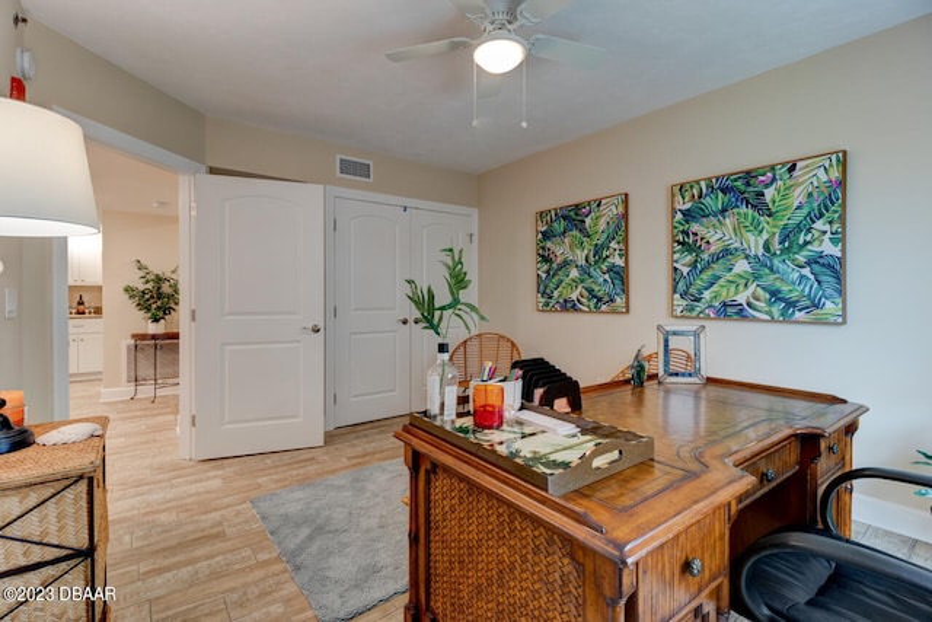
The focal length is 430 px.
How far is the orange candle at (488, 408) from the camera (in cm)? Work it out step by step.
Edge pixels: (488, 382), (488, 430)
Real size ≈ 12.7 cm
Apparent size = 430 − 382 = 48 px
Distance = focal length × real size / apparent size = 430 × 12.7 / 48 = 113.8 cm
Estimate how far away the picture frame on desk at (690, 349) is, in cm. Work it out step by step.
Edge pixels: (680, 324), (680, 383)
Real size ≈ 28.8 cm
Apparent size = 383 − 324 = 59 px
Distance = focal length × real size / apparent size = 430 × 28.8 / 59 = 209.9 cm
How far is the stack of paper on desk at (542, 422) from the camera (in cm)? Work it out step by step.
Edge pixels: (515, 413), (577, 432)
Real size ≈ 17.6 cm
Apparent size = √((577 − 515)² + (432 − 413)²) = 65 px
Distance = focal length × real size / apparent size = 430 × 17.6 / 65 = 116.4 cm
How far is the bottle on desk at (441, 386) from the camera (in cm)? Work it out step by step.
Edge pixels: (442, 340), (441, 421)
Real size ≈ 23.2 cm
Apparent size = √((442 − 441)² + (421 − 340)²) = 81 px
Distance = focal length × real size / apparent size = 430 × 23.2 / 81 = 123.2 cm
